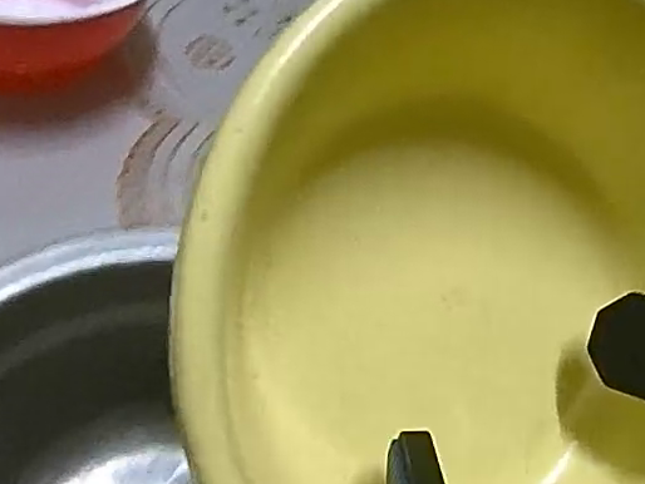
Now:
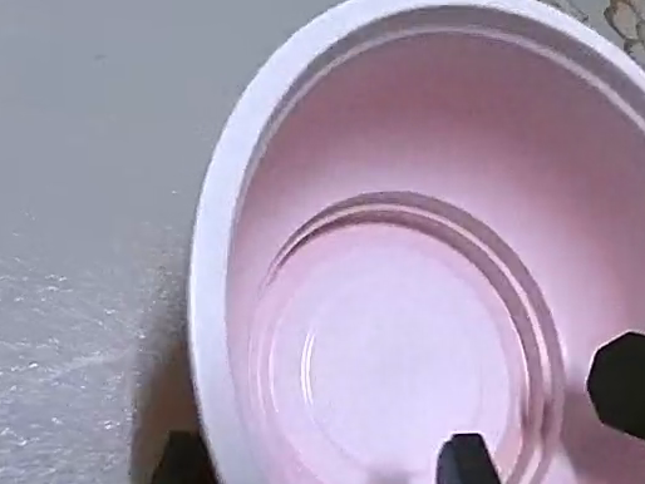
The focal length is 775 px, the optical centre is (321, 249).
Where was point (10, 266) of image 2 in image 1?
out of view
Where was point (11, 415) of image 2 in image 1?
out of view
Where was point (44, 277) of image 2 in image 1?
out of view
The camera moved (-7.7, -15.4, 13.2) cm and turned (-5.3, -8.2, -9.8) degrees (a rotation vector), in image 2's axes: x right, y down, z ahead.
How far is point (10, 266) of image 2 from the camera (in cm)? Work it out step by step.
Same point in image 1: out of view, so can't triangulate
Depth by eye ≈ 15.2 cm
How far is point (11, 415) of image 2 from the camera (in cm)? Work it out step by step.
Same point in image 1: out of view, so can't triangulate
Depth by eye ≈ 13.7 cm
